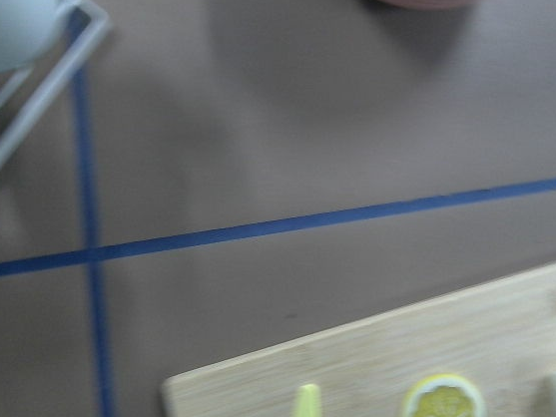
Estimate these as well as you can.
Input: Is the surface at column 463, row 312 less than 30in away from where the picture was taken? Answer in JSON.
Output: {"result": true}
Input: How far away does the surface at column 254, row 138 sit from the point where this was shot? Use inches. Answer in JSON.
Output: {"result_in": 13.8}
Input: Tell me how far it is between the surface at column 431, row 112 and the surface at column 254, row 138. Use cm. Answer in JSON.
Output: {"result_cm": 14.1}
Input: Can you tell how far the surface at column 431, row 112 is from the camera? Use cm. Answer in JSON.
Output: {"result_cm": 36.2}
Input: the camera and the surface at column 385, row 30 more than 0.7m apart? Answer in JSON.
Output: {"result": false}
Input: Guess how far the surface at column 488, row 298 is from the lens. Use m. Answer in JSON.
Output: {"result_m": 0.337}
